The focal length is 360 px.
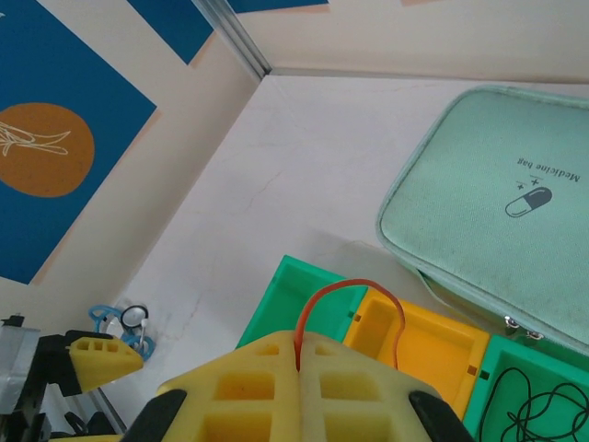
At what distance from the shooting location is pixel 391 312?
0.387 metres

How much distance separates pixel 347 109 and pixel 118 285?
599 mm

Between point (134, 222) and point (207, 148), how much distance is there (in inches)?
9.09

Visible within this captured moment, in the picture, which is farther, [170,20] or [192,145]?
[192,145]

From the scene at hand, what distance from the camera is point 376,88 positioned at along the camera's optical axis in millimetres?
620

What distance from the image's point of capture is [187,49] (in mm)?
731

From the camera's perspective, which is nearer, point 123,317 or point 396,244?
point 396,244

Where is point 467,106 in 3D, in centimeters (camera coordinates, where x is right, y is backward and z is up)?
(19.6, -40.1, 12.8)

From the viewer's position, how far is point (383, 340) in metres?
0.416

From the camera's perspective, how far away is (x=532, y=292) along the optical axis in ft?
0.973

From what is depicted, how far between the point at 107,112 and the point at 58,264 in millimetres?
300

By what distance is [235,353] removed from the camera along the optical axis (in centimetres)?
7.8

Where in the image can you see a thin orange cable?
(353, 283)

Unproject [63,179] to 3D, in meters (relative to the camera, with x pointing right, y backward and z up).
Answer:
(-0.410, -0.640, 0.075)

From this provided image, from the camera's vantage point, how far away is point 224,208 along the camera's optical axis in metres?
0.676

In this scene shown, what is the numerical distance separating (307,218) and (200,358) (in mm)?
269

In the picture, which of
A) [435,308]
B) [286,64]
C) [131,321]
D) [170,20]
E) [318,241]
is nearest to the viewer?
[435,308]

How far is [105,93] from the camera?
2.127 feet
